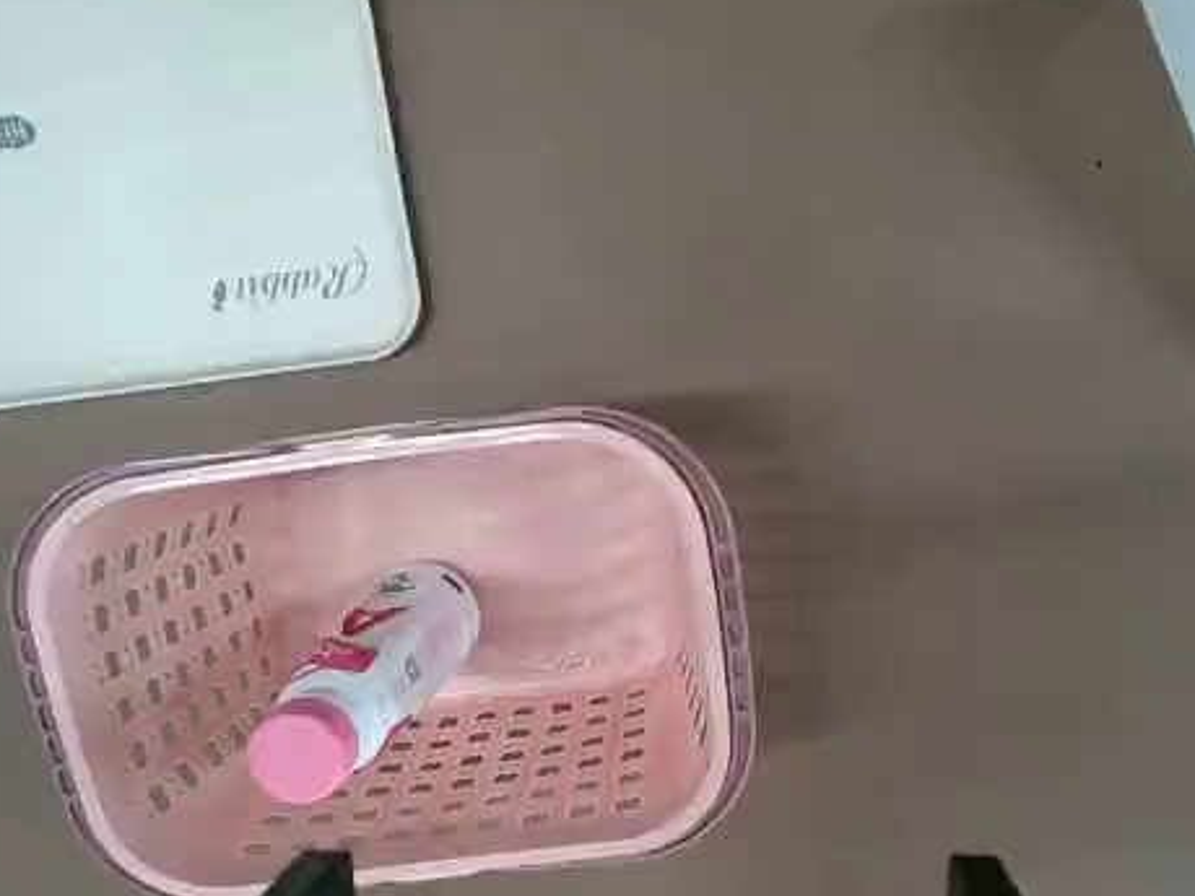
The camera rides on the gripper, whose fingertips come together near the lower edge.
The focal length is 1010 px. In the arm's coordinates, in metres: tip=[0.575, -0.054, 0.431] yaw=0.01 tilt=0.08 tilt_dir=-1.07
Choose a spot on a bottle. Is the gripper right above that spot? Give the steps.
Bottle: at (357, 679)
Spot straight below the gripper: (678, 542)
Offset right in the picture ≈ -0.137 m
Offset up in the picture ≈ -0.059 m
Picture right, in the arm's axes = (cos(yaw), sin(yaw)) = (cos(0.01), sin(0.01)) = (1.000, 0.010)
Picture up, in the arm's axes = (-sin(yaw), cos(yaw)) = (-0.010, 1.000)
Move = offset right * picture right + offset up * picture up = -0.137 * (1.000, 0.010) + (-0.059) * (-0.010, 1.000) = (-0.136, -0.060) m
Goal = tip + move = (0.575, -0.054) + (-0.136, -0.060) = (0.439, -0.114) m
Length of the move = sqrt((-0.136)^2 + (-0.060)^2) = 0.149 m
Lined up (within 0.02 m)? 0.149 >= 0.02, so no
